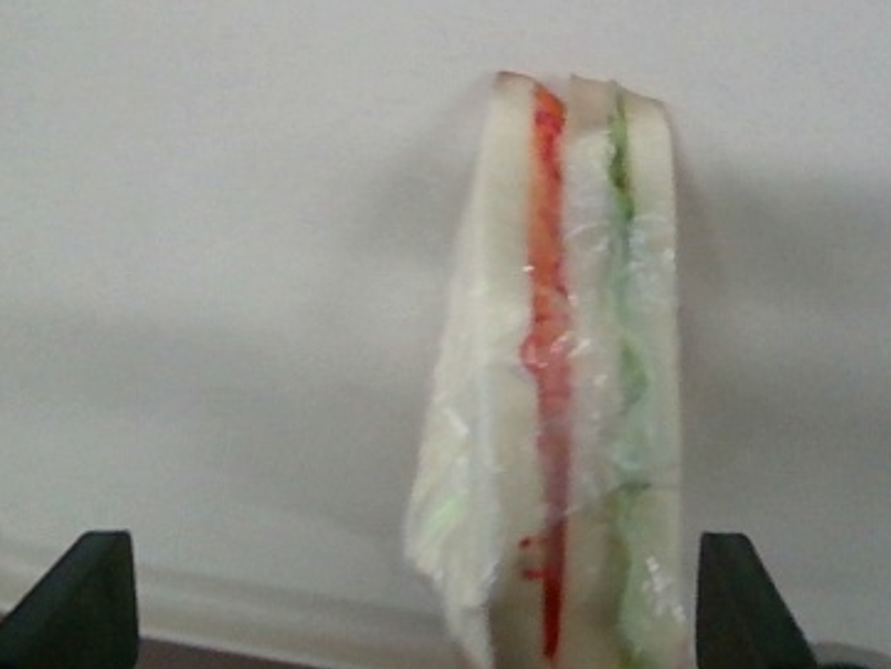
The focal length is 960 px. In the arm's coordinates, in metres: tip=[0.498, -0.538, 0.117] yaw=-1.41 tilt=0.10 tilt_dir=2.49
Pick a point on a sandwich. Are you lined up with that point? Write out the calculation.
Sandwich: pixel (561, 425)
Spot straight below the gripper: (463, 394)
Offset right in the picture ≈ 0.023 m
Offset up in the picture ≈ -0.004 m
Picture right, in the arm's axes = (cos(yaw), sin(yaw)) = (cos(-1.41), sin(-1.41)) = (0.160, -0.987)
Picture up, in the arm's axes = (-sin(yaw), cos(yaw)) = (0.987, 0.160)
Move = offset right × picture right + offset up × picture up = 0.023 × (0.160, -0.987) + (-0.004) × (0.987, 0.160) = (0.000, -0.023) m
New position = tip + move = (0.498, -0.538) + (0.000, -0.023) = (0.498, -0.561) m
Distance to move = √(0.000² + (-0.023)²) = 0.023 m
Lined up (within 0.02 m)? 0.023 ≥ 0.02, so no
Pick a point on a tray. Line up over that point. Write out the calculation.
Tray: pixel (193, 129)
Spot straight below the gripper: (463, 394)
Offset right in the picture ≈ -0.081 m
Offset up in the picture ≈ 0.058 m
Picture right, in the arm's axes = (cos(yaw), sin(yaw)) = (cos(-1.41), sin(-1.41)) = (0.160, -0.987)
Picture up, in the arm's axes = (-sin(yaw), cos(yaw)) = (0.987, 0.160)
Move = offset right × picture right + offset up × picture up = -0.081 × (0.160, -0.987) + 0.058 × (0.987, 0.160) = (0.044, 0.089) m
New position = tip + move = (0.498, -0.538) + (0.044, 0.089) = (0.542, -0.449) m
Distance to move = √(0.044² + 0.089²) = 0.099 m
Already lined up (within 0.02 m)? 0.099 ≥ 0.02, so no
